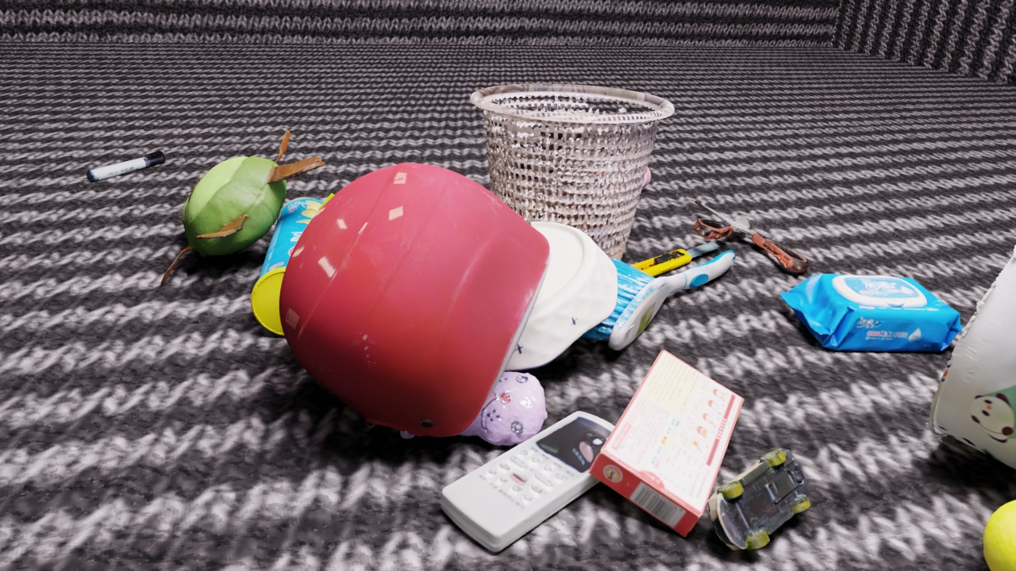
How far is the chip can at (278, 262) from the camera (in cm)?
76.7
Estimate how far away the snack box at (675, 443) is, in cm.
54.4
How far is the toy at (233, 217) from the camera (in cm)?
81.1
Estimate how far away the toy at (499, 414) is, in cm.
57.0
